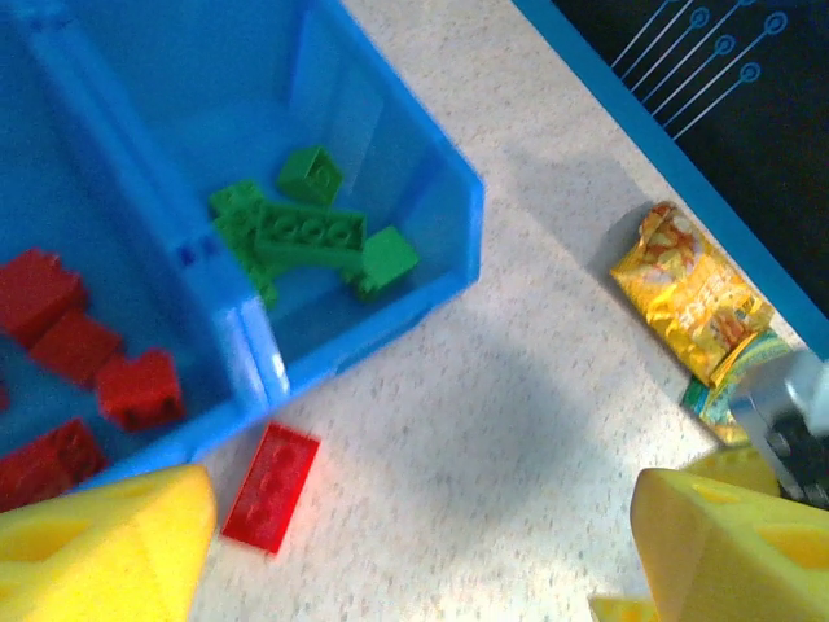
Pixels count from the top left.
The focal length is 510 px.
camera-frame move from the green brick at (308,180) to the blue tray at (157,97): 3.9 in left, 2.1 in up and 0.3 in back
For horizontal centring in the image, the red lego at (275,480) has to move to the right.
Along the image's vertical axis, the red lego at (275,480) is displaced from the green brick at (308,180) in this direction: down.
